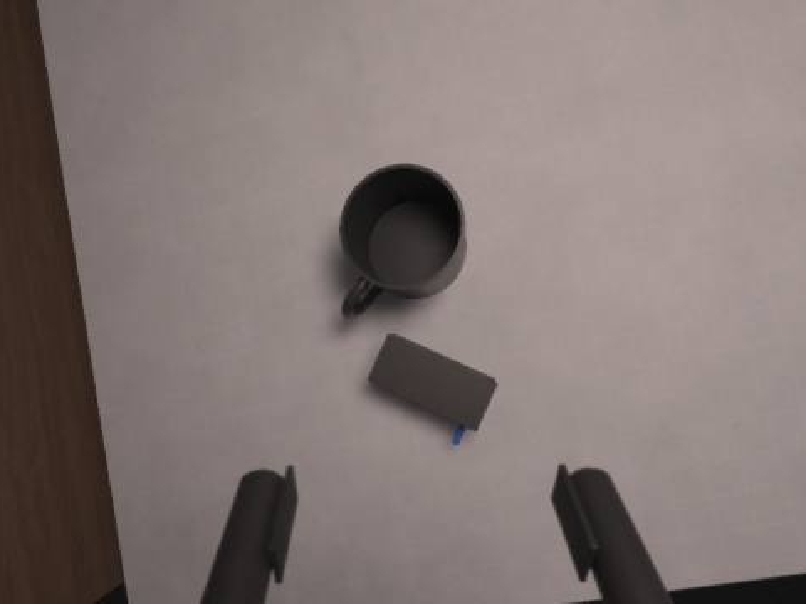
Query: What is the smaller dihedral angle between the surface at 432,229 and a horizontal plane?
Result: 0 degrees
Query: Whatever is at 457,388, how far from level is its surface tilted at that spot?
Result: 0 degrees
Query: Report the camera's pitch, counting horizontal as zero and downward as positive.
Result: 81 degrees
